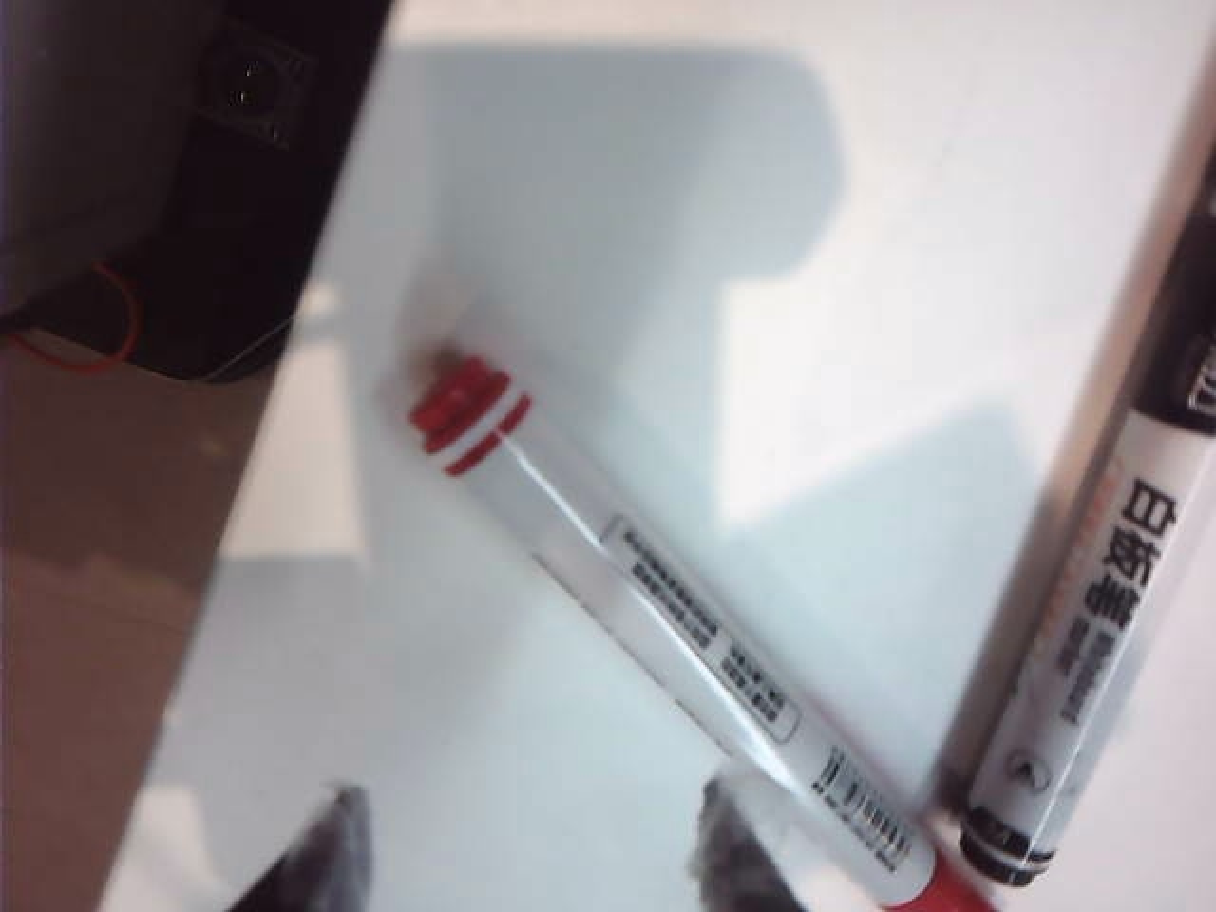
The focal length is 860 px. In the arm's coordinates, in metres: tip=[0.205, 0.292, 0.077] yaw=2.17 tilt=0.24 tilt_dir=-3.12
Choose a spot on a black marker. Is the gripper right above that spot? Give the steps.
Black marker: at (1102, 629)
Spot straight below the gripper: (530, 579)
Error right in the picture ≈ 0.088 m
Error up in the picture ≈ -0.003 m
Picture right, in the arm's axes = (cos(yaw), sin(yaw)) = (cos(2.17), sin(2.17)) = (-0.564, 0.826)
Picture up, in the arm's axes = (-sin(yaw), cos(yaw)) = (-0.826, -0.564)
Move = error right × picture right + error up × picture up = 0.088 × (-0.564, 0.826) + (-0.003) × (-0.826, -0.564) = (-0.047, 0.074) m
Goal = tip + move = (0.205, 0.292) + (-0.047, 0.074) = (0.158, 0.366) m
Distance to move = √((-0.047)² + 0.074²) = 0.088 m
Lined up (within 0.02 m)? 0.088 ≥ 0.02, so no
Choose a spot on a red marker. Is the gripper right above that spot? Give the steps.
Red marker: at (646, 608)
Spot straight below the gripper: (530, 579)
Error right in the picture ≈ 0.016 m
Error up in the picture ≈ 0.005 m, after correcting for the viewing angle (in raw pixels, the point is below the landing spot)
Picture right, in the arm's axes = (cos(yaw), sin(yaw)) = (cos(2.17), sin(2.17)) = (-0.564, 0.826)
Picture up, in the arm's axes = (-sin(yaw), cos(yaw)) = (-0.826, -0.564)
Move = error right × picture right + error up × picture up = 0.016 × (-0.564, 0.826) + 0.005 × (-0.826, -0.564) = (-0.013, 0.010) m
Goal = tip + move = (0.205, 0.292) + (-0.013, 0.010) = (0.192, 0.302) m
Distance to move = √((-0.013)² + 0.010²) = 0.016 m
Lined up (within 0.02 m)? 0.016 < 0.02, so yes
